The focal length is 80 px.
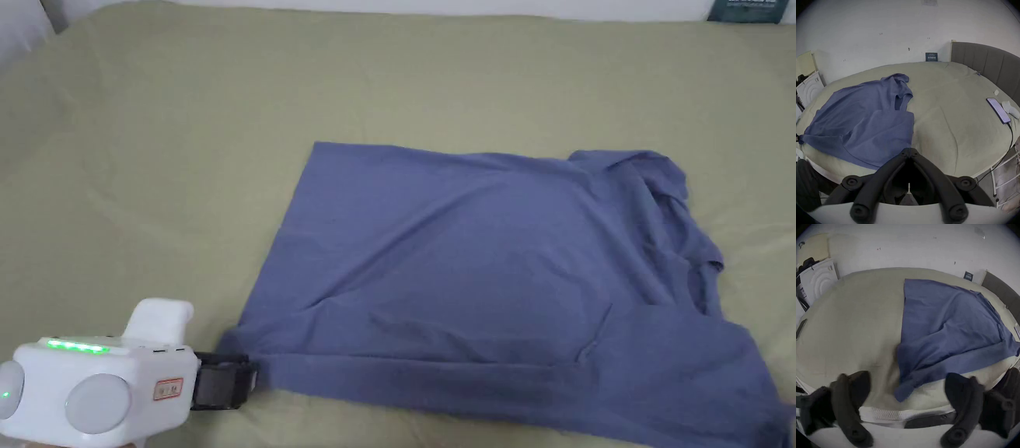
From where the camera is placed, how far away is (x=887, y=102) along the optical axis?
31.5 cm

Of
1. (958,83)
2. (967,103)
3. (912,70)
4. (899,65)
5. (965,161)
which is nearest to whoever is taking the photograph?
(965,161)

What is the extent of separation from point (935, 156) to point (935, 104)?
0.182m

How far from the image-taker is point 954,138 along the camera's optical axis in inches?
7.69

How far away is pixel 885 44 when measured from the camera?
82.9 cm

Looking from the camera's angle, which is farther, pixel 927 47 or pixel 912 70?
pixel 927 47

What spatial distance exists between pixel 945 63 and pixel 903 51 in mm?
566

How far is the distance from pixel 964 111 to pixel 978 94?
18.5cm

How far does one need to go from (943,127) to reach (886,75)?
0.573 meters

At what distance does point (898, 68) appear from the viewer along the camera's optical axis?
0.750 meters

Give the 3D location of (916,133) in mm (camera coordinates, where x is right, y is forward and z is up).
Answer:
(24, 219, -58)

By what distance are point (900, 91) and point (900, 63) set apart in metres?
0.810

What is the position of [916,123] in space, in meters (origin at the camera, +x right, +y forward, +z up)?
(0.026, 0.242, -0.034)

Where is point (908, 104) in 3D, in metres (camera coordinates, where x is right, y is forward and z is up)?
(0.002, 0.309, 0.030)

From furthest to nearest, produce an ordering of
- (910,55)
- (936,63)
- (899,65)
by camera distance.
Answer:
(910,55) > (899,65) > (936,63)

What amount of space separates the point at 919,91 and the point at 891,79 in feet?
0.636

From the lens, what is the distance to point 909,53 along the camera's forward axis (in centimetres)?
95.0

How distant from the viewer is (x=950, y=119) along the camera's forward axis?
0.239 metres

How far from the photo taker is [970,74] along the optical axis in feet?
1.538

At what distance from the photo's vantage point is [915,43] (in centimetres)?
85.3

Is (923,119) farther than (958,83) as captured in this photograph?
No

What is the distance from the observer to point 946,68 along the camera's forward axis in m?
0.605
